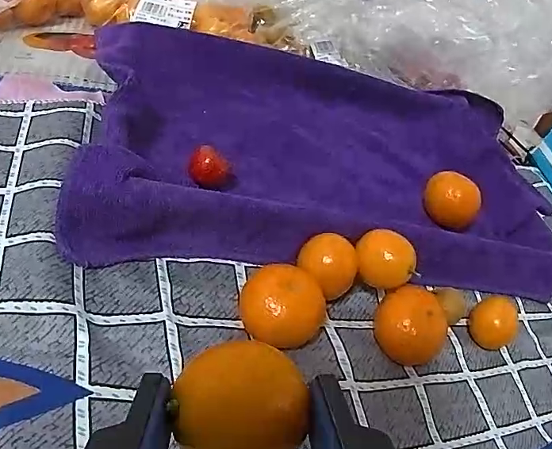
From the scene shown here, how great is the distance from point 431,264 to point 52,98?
273mm

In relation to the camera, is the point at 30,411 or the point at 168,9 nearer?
the point at 30,411

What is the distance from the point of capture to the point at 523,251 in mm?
309

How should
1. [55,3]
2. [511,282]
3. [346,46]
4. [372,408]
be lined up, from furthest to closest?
[346,46] → [55,3] → [511,282] → [372,408]

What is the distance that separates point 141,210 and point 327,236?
0.092 m

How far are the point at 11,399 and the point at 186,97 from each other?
253mm

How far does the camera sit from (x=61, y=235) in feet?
0.688

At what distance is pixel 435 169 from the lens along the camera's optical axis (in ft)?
1.328

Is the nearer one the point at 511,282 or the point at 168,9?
the point at 511,282

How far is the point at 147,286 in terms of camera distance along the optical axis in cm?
22.2

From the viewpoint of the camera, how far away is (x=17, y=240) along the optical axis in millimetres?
209

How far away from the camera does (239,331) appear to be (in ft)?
0.735

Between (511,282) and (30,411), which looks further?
(511,282)

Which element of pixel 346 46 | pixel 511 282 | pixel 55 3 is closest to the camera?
pixel 511 282

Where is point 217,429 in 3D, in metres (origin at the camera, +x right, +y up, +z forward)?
(-0.013, -0.047, 0.104)

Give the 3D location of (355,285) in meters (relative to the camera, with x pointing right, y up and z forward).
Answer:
(0.046, -0.034, 0.276)

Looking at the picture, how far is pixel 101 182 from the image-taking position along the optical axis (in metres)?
0.208

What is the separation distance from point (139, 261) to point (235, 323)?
0.057m

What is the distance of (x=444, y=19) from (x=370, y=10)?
0.241ft

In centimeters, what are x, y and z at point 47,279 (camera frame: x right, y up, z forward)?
(-10.1, -2.3, 19.9)

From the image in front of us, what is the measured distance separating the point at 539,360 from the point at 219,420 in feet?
0.892

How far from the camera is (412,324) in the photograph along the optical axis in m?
0.234

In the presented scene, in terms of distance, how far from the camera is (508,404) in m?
0.250
